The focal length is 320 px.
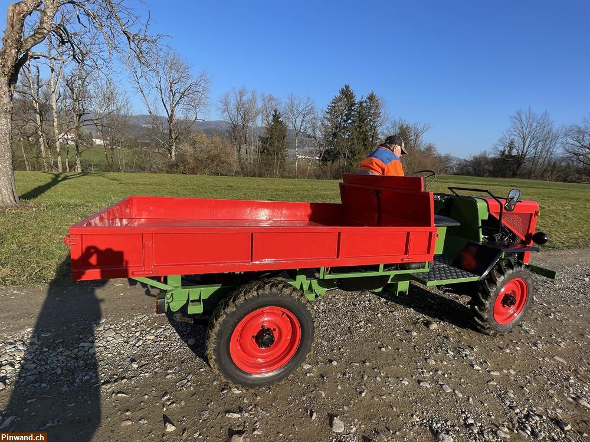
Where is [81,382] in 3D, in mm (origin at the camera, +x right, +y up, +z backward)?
(-1691, -1280, -2559)

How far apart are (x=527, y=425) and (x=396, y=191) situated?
2238 mm

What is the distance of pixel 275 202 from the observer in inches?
180

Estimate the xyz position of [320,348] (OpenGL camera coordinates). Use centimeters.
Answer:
(26, -130, -328)

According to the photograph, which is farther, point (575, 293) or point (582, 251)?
point (582, 251)

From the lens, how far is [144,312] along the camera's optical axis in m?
3.70

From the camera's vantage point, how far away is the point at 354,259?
278 cm

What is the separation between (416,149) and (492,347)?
44970 millimetres

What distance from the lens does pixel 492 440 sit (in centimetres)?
230

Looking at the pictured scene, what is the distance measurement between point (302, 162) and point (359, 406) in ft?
122

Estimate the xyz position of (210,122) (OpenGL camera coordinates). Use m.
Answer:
(-9.91, 11.57, -37.78)

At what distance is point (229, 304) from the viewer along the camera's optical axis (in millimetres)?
2484

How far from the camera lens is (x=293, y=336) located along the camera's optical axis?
2.83 m

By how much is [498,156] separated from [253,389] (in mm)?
65599

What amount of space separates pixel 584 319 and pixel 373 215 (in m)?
3.23

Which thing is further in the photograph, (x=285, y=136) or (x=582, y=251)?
(x=285, y=136)

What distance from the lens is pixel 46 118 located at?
25.2 m

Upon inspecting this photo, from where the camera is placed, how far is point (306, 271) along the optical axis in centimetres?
296

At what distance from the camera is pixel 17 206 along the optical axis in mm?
7488

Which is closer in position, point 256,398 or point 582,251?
point 256,398

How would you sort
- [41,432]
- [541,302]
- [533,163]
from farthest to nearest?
1. [533,163]
2. [541,302]
3. [41,432]

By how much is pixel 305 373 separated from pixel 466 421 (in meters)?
1.29

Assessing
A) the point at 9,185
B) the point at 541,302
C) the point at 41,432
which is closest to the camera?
the point at 41,432
